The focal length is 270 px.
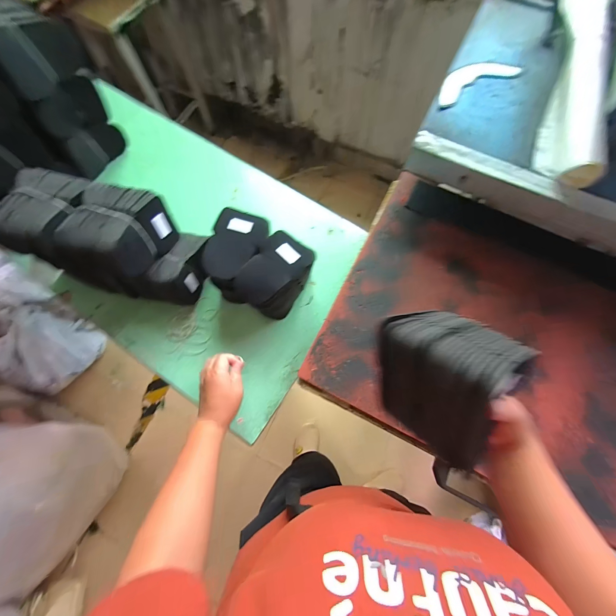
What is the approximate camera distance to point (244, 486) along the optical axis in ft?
3.57

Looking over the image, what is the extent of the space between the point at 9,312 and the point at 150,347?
3.545ft

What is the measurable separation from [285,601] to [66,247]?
53.2 centimetres

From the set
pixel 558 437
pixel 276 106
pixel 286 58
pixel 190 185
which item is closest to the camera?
pixel 558 437

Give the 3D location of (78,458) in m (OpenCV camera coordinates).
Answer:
(-0.803, 0.528, 0.943)

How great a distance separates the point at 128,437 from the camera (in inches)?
48.92

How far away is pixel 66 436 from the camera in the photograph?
922 mm

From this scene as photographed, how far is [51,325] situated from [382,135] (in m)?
1.72

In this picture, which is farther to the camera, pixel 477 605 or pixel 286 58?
pixel 286 58

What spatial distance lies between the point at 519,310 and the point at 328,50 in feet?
4.19

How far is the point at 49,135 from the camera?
0.55 m

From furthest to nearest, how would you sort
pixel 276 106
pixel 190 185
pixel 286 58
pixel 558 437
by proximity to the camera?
pixel 276 106
pixel 286 58
pixel 190 185
pixel 558 437

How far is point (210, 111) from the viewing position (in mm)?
1494

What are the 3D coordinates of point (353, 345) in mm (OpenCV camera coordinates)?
(83, 68, 493)

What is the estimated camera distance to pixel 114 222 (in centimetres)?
43.7

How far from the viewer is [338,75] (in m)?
1.19

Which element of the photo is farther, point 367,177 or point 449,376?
point 367,177

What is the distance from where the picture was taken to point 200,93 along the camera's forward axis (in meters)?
1.45

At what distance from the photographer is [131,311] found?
589 mm

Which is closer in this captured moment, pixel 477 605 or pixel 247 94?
pixel 477 605

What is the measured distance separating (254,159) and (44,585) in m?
2.11

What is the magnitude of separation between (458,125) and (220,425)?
652 mm

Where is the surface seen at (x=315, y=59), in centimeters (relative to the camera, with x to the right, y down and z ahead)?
(3.1, -107.1, 116.3)
